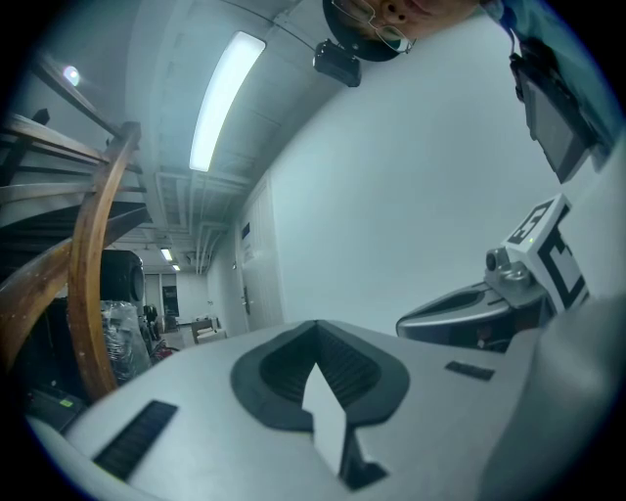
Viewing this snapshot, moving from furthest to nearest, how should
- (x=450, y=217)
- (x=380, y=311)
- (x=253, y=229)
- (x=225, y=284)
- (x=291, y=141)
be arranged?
1. (x=225, y=284)
2. (x=253, y=229)
3. (x=291, y=141)
4. (x=380, y=311)
5. (x=450, y=217)

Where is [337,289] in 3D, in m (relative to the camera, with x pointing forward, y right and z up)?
(0.598, 0.101, -0.162)

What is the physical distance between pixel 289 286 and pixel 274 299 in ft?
0.72

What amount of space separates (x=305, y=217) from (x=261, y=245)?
50.1 centimetres

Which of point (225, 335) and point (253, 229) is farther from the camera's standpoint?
point (225, 335)

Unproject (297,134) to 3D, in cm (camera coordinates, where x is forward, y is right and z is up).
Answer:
(79.8, -10.1, 74.0)

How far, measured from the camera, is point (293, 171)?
815 mm

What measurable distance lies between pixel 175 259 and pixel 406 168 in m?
3.15

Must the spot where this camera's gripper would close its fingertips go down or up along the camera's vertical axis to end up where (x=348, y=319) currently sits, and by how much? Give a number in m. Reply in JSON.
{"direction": "down", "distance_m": 0.225}

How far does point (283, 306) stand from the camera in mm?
872

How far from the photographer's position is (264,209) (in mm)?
1045

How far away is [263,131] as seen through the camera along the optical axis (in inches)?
37.82

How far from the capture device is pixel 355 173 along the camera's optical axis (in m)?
0.54

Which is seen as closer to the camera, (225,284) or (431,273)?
(431,273)

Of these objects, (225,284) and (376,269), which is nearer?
(376,269)

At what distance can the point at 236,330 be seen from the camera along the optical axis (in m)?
1.66

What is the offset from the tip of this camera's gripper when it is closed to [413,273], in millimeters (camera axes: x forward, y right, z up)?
(289, 296, -17)

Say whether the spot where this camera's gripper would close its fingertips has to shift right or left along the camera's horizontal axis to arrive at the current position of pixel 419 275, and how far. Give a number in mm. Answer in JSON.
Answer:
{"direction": "right", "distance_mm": 309}

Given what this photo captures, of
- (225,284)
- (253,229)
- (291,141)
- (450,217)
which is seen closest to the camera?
(450,217)

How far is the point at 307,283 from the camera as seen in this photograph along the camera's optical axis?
72.4 centimetres

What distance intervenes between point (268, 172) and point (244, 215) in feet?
1.75

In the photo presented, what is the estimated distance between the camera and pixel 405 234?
41.9cm

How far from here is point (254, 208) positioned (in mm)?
1174

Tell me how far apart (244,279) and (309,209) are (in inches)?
41.20

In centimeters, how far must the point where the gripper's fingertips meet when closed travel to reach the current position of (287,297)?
78.8

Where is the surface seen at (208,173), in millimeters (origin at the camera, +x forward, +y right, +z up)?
(1013, -886, 650)

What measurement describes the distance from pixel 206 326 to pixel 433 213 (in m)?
3.27
